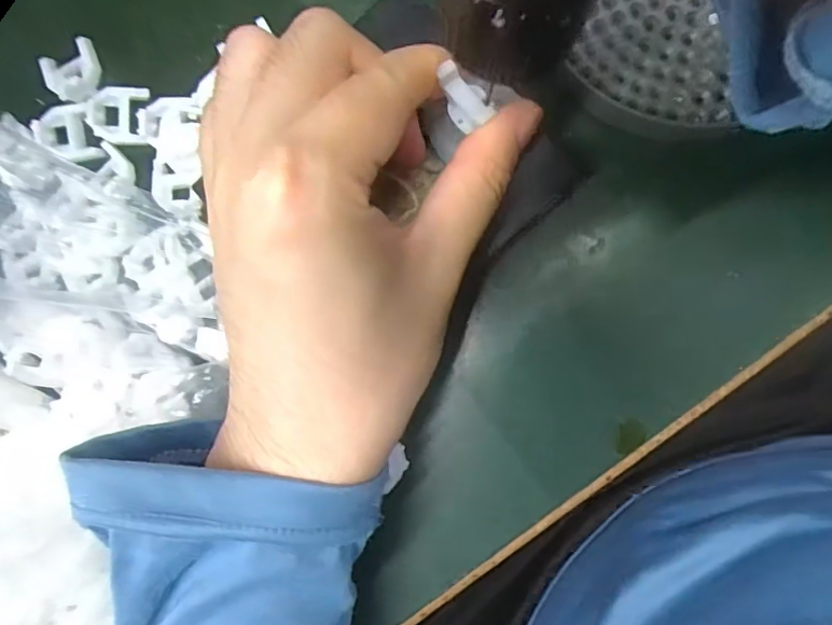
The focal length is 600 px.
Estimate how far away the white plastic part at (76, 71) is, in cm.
23.8
